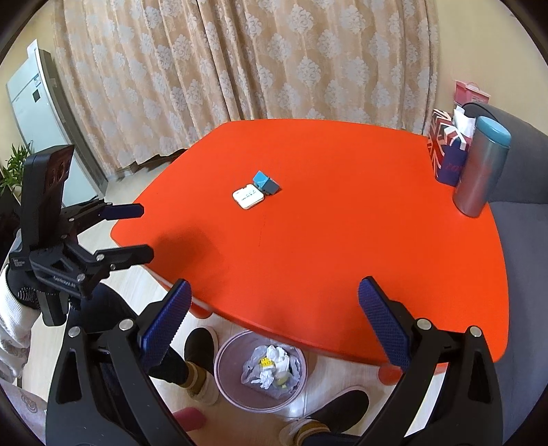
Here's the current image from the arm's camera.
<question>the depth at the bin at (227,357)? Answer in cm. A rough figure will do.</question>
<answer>Around 44 cm.</answer>
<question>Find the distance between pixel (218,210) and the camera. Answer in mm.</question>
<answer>347 mm.</answer>
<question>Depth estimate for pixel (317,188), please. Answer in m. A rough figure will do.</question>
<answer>Looks like 0.34 m.</answer>
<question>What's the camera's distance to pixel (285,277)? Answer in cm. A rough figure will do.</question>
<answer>About 24 cm from the camera.</answer>
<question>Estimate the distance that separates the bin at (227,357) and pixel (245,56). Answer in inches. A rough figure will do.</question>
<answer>About 53 in apart.</answer>
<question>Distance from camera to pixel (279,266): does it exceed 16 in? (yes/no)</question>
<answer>No.</answer>
